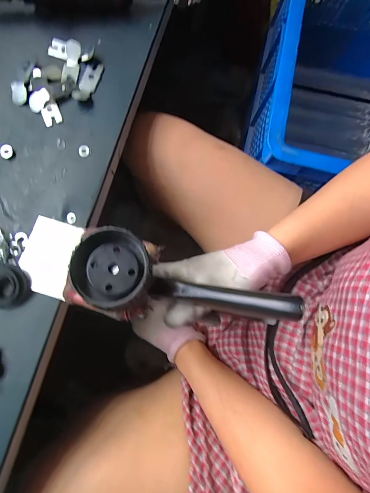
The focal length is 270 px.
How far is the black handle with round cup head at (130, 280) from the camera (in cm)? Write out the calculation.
Edges: (84, 238), (297, 320)
True span ≈ 19.1 cm
Apparent span = √((297 - 84)² + (320 - 238)²) = 228 px
Distance from the camera = focal length × true span / apparent span = 270 × 19.1 / 228 = 22.6 cm
